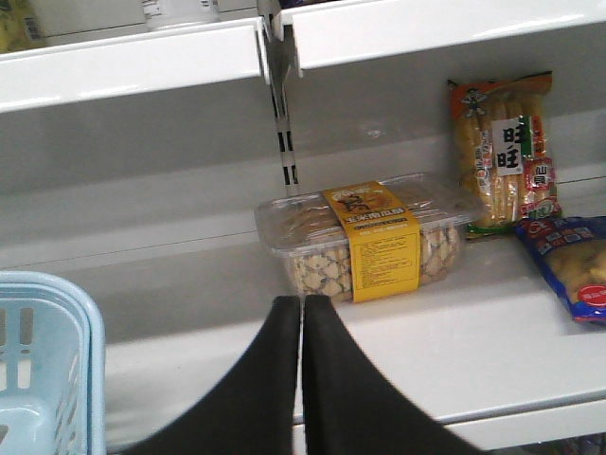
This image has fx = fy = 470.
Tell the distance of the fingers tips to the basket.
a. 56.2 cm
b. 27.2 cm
b.
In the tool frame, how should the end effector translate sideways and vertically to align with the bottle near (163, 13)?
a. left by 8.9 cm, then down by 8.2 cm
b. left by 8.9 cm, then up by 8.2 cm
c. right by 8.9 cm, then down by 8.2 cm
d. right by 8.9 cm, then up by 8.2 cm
b.
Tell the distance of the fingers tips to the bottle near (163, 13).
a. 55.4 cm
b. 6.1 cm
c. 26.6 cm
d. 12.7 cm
c.
